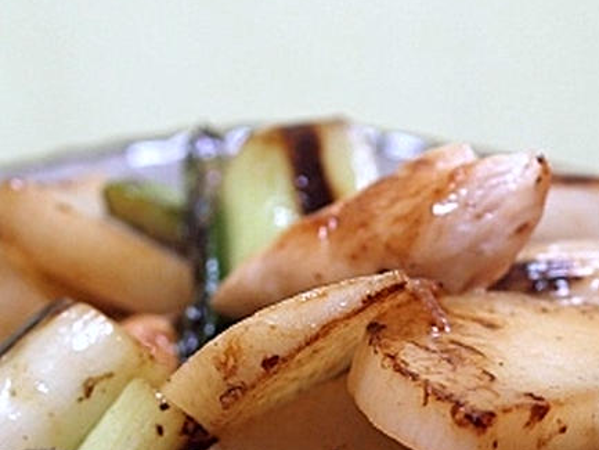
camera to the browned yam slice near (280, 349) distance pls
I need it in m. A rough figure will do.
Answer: about 0.40 m
